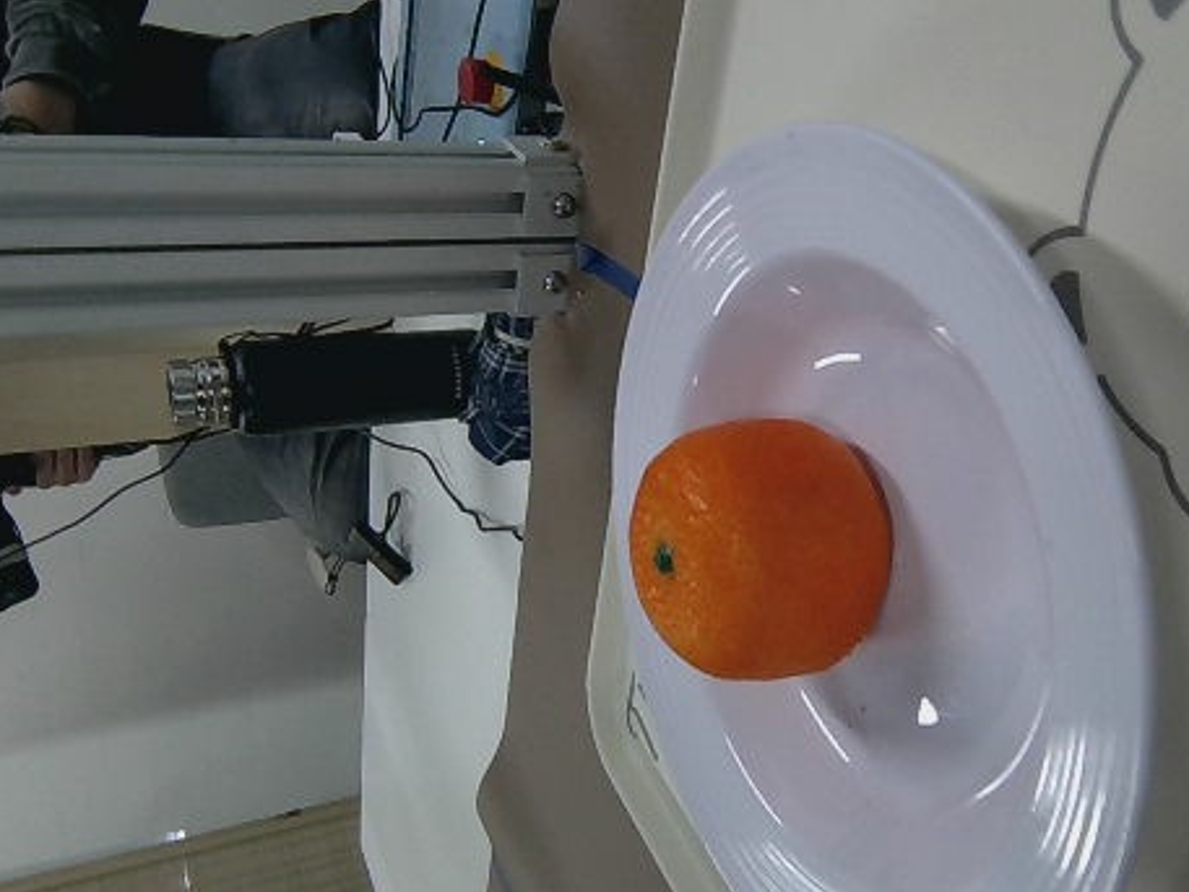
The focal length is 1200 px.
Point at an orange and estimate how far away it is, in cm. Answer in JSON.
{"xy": [758, 524], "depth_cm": 29.7}
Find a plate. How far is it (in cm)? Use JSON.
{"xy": [914, 810], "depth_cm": 32.1}
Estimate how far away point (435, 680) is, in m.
1.190
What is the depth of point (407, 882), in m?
1.406
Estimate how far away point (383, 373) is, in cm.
90.7
